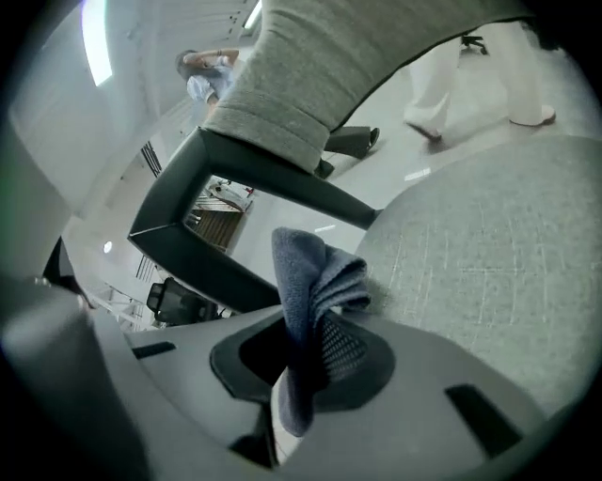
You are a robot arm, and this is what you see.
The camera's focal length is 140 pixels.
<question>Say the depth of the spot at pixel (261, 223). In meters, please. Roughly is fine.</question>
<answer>It's roughly 2.33 meters from the lens.</answer>
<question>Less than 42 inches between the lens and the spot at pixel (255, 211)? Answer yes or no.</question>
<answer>no</answer>
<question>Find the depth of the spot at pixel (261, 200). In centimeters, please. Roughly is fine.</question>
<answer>237 centimeters or so.</answer>
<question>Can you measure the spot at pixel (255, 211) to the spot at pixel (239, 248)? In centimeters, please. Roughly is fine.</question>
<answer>It comes to 66 centimeters.</answer>
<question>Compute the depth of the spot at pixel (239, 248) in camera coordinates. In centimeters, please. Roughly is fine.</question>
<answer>Roughly 210 centimeters from the viewpoint.</answer>
